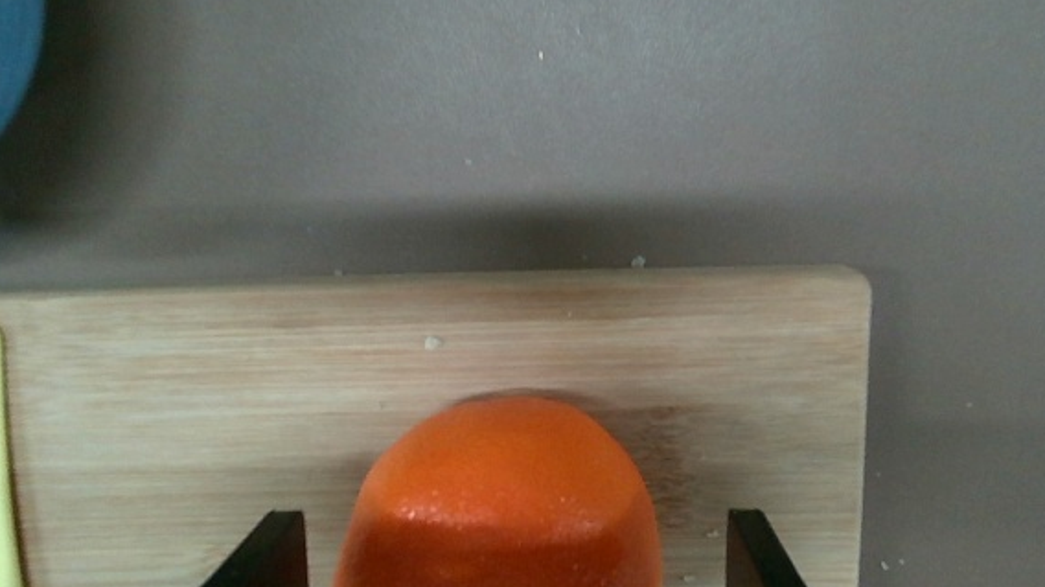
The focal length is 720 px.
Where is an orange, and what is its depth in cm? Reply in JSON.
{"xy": [503, 565], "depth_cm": 13.9}
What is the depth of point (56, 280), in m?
0.198
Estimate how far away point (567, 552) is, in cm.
14.0
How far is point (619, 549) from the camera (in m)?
0.146
